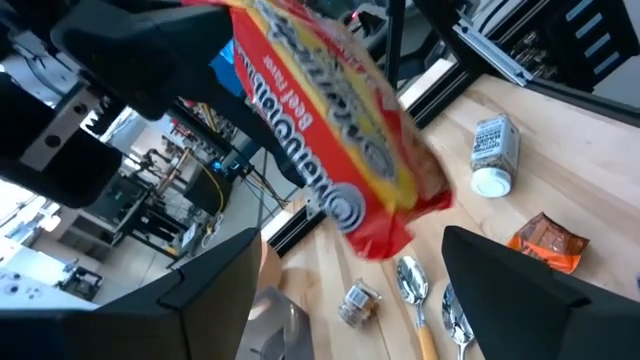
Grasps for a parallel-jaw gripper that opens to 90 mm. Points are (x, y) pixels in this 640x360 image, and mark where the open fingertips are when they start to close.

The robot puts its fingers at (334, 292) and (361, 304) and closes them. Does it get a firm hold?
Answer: No

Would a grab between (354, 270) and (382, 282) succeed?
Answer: No

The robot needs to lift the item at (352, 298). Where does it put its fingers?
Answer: [[345, 335], [381, 281]]

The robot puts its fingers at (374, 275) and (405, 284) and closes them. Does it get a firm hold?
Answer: No

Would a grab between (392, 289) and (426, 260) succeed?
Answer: Yes

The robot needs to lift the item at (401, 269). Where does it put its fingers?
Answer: [[395, 282], [435, 281]]

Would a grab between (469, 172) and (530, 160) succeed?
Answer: Yes

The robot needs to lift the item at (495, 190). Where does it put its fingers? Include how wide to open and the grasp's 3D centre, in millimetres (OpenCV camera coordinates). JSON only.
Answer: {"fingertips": [[470, 178], [529, 152]], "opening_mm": 78, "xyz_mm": [229, -22, 422]}

